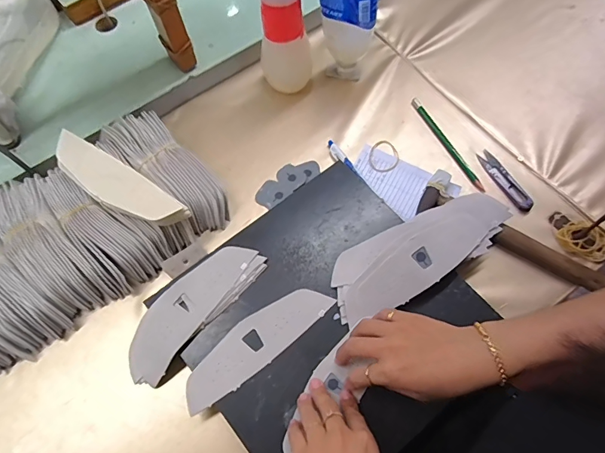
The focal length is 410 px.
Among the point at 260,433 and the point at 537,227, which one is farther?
the point at 537,227

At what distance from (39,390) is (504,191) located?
61.4 centimetres

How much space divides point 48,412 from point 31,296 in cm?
13.0

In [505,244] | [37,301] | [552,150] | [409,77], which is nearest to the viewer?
[37,301]

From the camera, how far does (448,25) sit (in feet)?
2.29

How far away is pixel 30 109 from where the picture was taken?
0.60 metres

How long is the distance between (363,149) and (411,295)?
22.3cm

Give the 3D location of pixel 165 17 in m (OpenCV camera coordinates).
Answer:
(-0.167, -0.252, 0.542)

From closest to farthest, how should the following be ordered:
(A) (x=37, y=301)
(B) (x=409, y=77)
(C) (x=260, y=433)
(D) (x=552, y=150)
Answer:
(C) (x=260, y=433) < (A) (x=37, y=301) < (D) (x=552, y=150) < (B) (x=409, y=77)

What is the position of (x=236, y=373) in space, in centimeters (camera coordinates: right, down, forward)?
(-7.1, 16.0, 43.1)

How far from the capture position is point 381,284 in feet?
1.48

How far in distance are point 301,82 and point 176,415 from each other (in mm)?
466

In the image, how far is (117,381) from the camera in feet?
1.48

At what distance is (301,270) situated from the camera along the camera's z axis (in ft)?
1.58

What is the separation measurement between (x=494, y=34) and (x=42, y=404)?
2.650 ft

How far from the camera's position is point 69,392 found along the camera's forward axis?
453 mm

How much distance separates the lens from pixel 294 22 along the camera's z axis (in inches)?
21.39

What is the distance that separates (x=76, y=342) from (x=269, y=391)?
0.795ft

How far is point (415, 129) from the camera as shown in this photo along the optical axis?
1.936ft

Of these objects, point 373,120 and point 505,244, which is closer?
point 505,244

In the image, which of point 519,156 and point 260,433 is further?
point 519,156

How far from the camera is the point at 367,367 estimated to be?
0.37 m

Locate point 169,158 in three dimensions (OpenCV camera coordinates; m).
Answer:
(-0.162, -0.080, 0.520)
